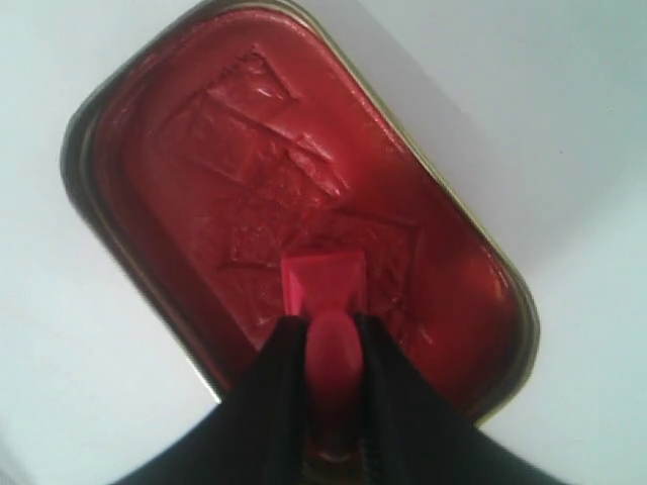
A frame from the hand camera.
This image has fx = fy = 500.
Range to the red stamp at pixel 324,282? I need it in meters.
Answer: That's 0.113 meters.
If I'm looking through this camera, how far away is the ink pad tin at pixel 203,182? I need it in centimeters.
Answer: 15.9 centimeters or so.
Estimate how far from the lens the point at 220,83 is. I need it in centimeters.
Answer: I'd say 15.4 centimeters.
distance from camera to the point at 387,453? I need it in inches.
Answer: Close to 2.7 inches.
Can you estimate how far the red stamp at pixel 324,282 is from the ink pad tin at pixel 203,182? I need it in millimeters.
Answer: That's roughly 65 millimeters.
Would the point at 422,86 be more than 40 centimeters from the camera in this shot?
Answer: No.
